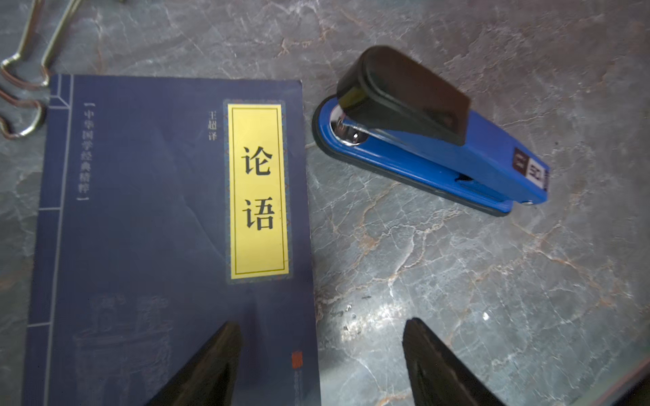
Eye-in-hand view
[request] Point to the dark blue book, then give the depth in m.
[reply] (157, 228), 0.120 m
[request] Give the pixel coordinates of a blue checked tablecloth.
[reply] I'd need a view that shows the blue checked tablecloth, and this one doesn't.
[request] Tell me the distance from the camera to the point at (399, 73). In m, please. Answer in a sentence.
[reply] In camera coordinates, the point at (399, 73) has a depth of 0.105 m.
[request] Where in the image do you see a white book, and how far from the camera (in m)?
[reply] I can't see the white book here.
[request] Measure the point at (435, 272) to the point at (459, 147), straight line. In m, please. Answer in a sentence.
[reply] The distance of the point at (435, 272) from the point at (459, 147) is about 0.082 m.
